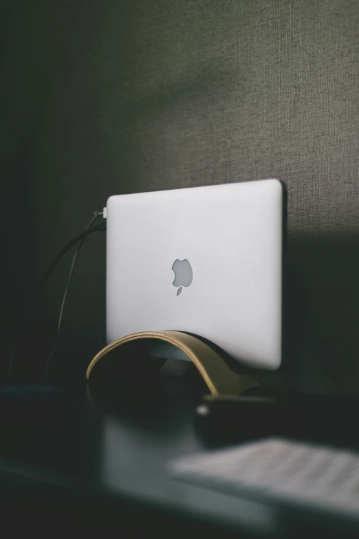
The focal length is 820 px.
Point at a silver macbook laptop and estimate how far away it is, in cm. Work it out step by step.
Location: (199, 267)
Endpoints: (107, 234), (280, 295)
Size in the image = sqrt((280 - 107)^2 + (295 - 234)^2) = 183 px
Actual size: about 24.0 cm
Distance from the camera = focal length * actual size / size in the image = 820 * 24.0 / 183 = 107.5 cm
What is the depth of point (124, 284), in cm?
117.6
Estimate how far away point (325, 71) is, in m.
1.194
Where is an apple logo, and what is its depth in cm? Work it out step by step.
Location: (182, 274)
Endpoints: (179, 295), (182, 260)
Size in the image = sqrt((182 - 179)^2 + (295 - 260)^2) = 35 px
Actual size: about 4.7 cm
Distance from the camera = focal length * actual size / size in the image = 820 * 4.7 / 35 = 110.1 cm
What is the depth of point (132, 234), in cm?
116.8
